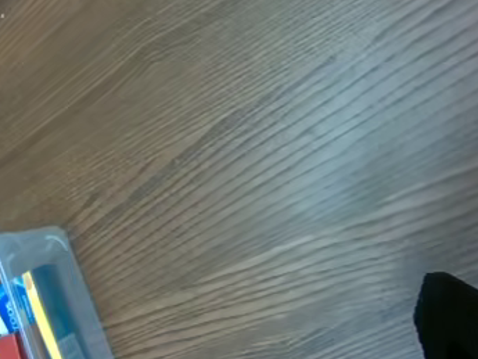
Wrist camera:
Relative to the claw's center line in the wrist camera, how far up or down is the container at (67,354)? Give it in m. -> 0.302 m down in the tool frame.
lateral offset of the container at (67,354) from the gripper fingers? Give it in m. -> 0.127 m to the left, more or less.
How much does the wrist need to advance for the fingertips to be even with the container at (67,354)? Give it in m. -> The container at (67,354): 0.231 m.
